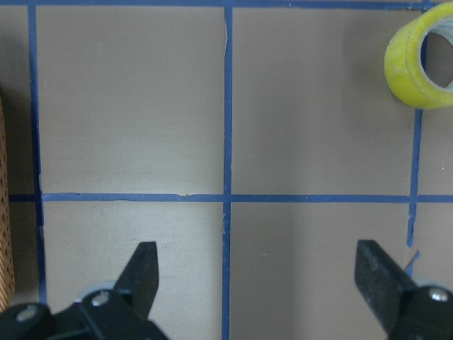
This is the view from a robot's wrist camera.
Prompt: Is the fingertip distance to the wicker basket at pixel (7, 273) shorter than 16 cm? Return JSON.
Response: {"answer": false}

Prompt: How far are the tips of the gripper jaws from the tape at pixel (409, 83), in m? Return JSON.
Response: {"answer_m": 0.311}

